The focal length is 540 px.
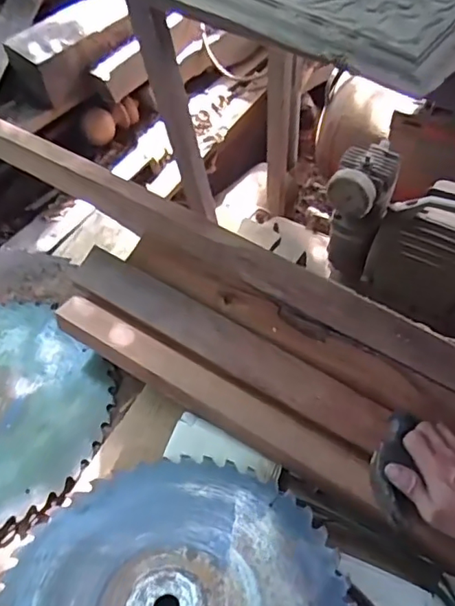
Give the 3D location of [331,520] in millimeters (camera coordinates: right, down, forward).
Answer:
(118, 255, 590)

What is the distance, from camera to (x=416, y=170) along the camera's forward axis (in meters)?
1.471

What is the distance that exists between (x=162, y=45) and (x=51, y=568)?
2.276ft

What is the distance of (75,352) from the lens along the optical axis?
75.6cm

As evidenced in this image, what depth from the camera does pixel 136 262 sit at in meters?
0.756

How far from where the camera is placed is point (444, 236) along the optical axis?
103.9 cm

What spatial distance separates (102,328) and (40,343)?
0.473 feet

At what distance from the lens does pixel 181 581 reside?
19.41 inches

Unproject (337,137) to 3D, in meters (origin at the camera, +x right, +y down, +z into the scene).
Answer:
(0.311, -0.456, 1.582)

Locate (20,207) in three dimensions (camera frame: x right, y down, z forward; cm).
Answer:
(-54.8, -23.7, 144.9)

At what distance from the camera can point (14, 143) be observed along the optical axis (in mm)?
730

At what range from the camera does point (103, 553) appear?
52.0cm

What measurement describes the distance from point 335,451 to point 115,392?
0.998 ft

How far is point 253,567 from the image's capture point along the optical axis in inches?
19.71

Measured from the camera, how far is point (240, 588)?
19.03 inches
